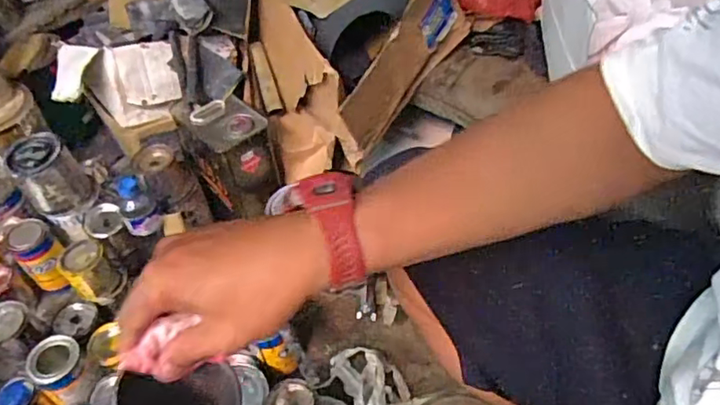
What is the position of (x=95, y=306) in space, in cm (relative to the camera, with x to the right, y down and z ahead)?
(-43.6, 17.2, 93.5)

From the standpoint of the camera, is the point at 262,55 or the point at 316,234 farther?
the point at 262,55

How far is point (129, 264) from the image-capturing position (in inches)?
40.45

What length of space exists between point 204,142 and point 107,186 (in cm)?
41.2

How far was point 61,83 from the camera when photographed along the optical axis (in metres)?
0.952

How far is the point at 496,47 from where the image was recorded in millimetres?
1045

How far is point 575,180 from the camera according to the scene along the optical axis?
362mm

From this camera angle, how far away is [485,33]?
3.412 feet

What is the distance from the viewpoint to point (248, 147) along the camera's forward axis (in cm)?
95.0

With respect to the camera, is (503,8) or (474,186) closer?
(474,186)

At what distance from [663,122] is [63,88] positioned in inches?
36.01

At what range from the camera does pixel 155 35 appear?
37.75 inches

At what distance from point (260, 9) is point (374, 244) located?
2.506 ft

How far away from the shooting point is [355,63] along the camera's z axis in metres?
0.932

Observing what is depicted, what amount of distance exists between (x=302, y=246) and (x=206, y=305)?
0.219ft

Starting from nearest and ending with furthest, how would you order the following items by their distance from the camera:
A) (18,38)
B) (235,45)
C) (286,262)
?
(286,262) < (235,45) < (18,38)

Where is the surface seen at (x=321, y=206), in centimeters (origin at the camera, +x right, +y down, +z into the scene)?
(-2.4, 0.3, 35.3)

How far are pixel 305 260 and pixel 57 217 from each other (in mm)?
807

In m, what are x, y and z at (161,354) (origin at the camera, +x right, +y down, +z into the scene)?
(-0.131, 0.101, 0.375)

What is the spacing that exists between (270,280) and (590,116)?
21.9 cm

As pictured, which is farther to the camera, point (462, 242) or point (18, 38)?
point (18, 38)

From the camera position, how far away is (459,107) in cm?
100.2

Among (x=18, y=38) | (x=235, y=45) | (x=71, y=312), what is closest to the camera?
(x=71, y=312)
